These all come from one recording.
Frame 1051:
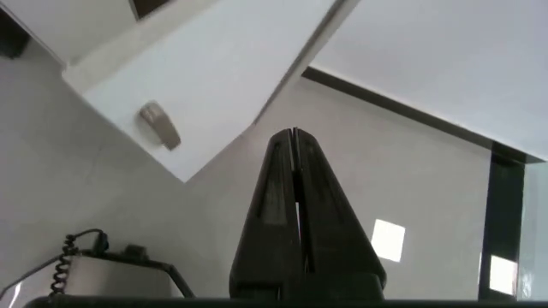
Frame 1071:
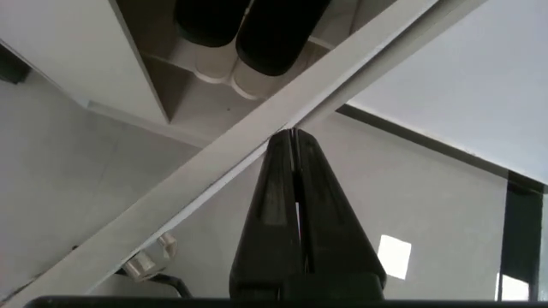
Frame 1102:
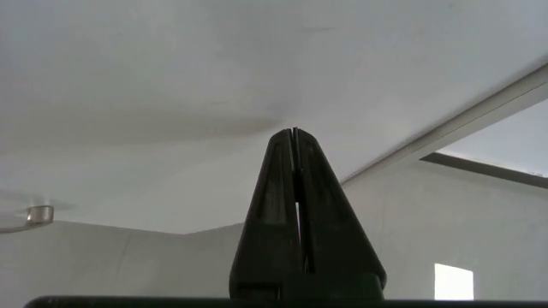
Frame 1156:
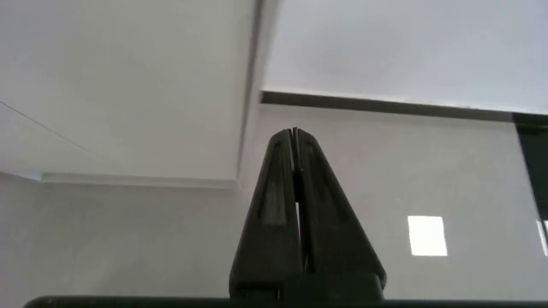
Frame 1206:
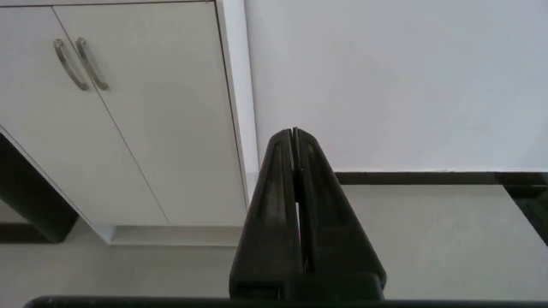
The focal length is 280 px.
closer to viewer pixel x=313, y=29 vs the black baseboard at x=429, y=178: pixel x=313, y=29
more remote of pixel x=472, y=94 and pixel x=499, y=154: pixel x=499, y=154
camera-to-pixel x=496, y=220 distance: 1058 millimeters
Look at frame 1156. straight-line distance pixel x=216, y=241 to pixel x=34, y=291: 509 millimeters
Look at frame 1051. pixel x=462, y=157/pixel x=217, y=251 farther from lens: pixel x=462, y=157
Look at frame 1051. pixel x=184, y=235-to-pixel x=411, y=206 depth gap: 160 millimeters
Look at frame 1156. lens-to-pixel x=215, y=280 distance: 834 millimeters
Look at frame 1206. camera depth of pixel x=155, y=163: 719 millimeters
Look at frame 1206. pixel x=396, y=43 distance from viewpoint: 797 millimeters
